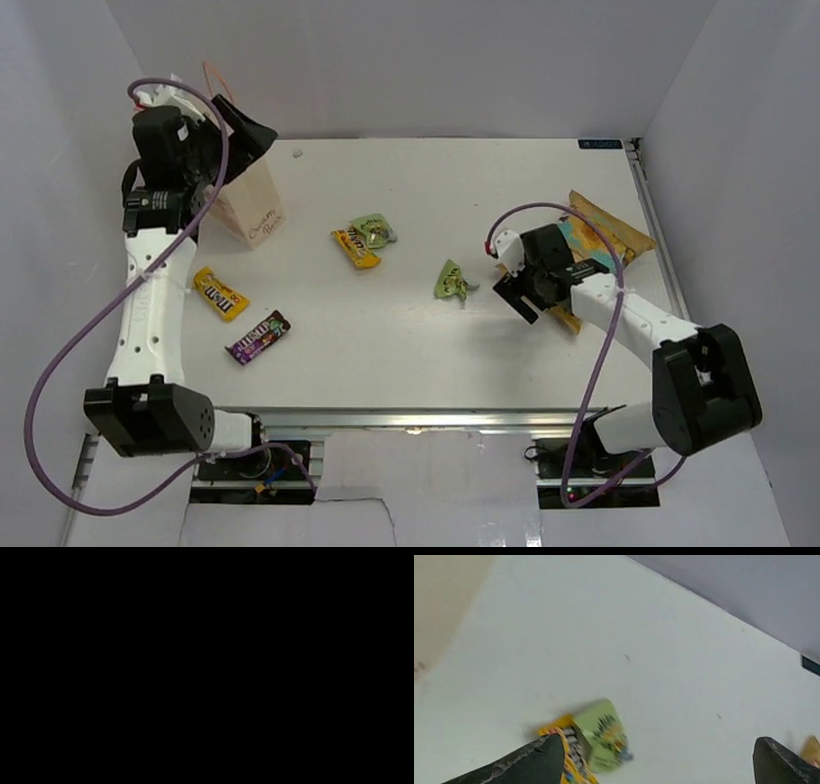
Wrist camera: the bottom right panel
(1) you're the gripper. is the yellow packet at x=582, y=783 less than 200 mm from your fingertips? Return a boolean.
Solution: false
